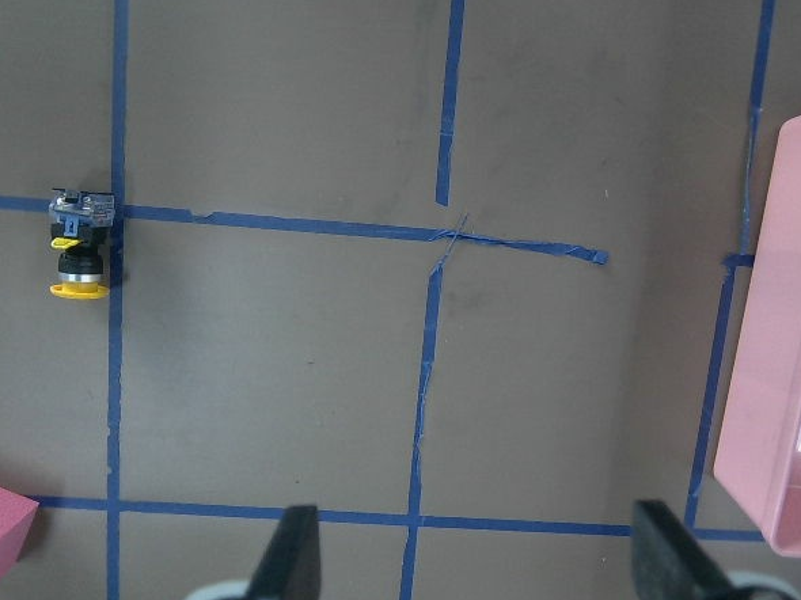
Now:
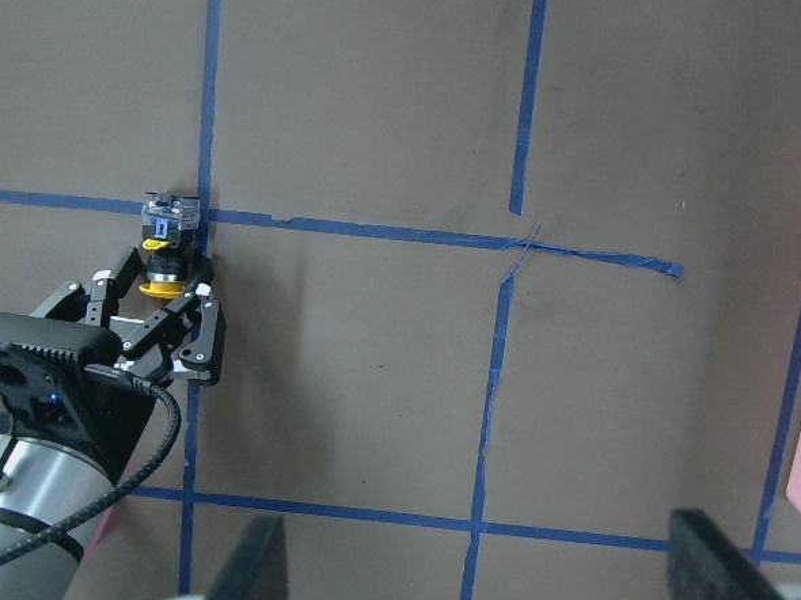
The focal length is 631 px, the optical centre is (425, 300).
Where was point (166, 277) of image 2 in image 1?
[79, 277]
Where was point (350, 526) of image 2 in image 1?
hidden
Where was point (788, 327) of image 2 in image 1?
[709, 311]
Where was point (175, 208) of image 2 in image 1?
[86, 204]
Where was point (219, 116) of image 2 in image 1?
[131, 107]
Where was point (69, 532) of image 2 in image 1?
moved
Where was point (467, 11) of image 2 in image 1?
[387, 0]
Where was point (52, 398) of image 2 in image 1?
moved
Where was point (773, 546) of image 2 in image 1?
[702, 524]
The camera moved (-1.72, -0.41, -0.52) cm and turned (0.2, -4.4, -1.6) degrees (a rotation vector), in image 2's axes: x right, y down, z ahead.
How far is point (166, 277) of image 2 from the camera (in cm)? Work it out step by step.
In image 1: (79, 277)
Lens distortion: small
Corrected for the turn = (79, 277) rotated by (-0.2, 4.4, 1.6) degrees = (140, 271)
Disparity in x = 140 − 166 = -26 px
Pixels from centre = 140 − 425 = -285 px
Depth = (focal length × move right − pixels from centre × move ahead) ÷ disparity = (631 × (-1.72) − (-285) × (-0.52)) ÷ (-26) = (-1085.32 − 148.2) ÷ (-26) = -1233.52 ÷ (-26) = 47.4 cm
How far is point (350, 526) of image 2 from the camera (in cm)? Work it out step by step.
In image 1: hidden, so can't triangulate
Estimated depth ≈ 53.0 cm
